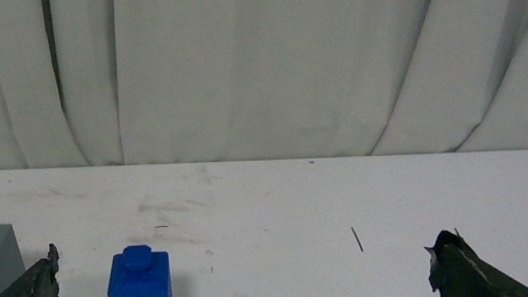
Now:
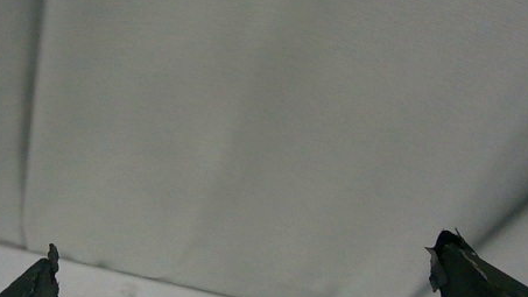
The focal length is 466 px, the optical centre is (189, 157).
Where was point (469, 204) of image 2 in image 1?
[395, 20]
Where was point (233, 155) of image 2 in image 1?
[239, 30]
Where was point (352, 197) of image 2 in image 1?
[321, 37]
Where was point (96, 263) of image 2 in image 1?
[173, 156]
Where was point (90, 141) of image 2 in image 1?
[153, 48]
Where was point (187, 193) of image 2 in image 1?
[219, 70]
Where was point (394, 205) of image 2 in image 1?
[349, 35]
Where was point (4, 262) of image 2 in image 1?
[111, 172]
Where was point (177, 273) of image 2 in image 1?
[230, 144]
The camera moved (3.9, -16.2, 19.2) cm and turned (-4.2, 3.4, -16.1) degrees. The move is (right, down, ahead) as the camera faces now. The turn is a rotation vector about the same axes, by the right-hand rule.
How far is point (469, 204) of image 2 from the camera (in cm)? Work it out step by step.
Same point in image 1: (395, 20)
Lens distortion: small
Corrected for the turn = (395, 20) rotated by (4.2, -3.4, 16.1) degrees = (401, 46)
Parallax in y = 46 - 204 = -158 px
Pixels from centre = 46 - 157 = -111 px
Depth = (focal length · move down - pixels from centre · move ahead) / parallax = (466 · (-16.2) - (-111) · 19.2) / (-158) = (-7549.2 - (-2131.2)) / (-158) = -5418 / (-158) = 34.3 cm
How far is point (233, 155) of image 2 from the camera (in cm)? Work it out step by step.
Same point in image 1: (239, 30)
Lens distortion: small
Corrected for the turn = (239, 30) rotated by (4.2, -3.4, 16.1) degrees = (251, 9)
Parallax in y = 9 - 155 = -146 px
Pixels from centre = 9 - 157 = -148 px
Depth = (focal length · move down - pixels from centre · move ahead) / parallax = (466 · (-16.2) - (-148) · 19.2) / (-146) = (-7549.2 - (-2841.6)) / (-146) = -4707.6 / (-146) = 32.2 cm
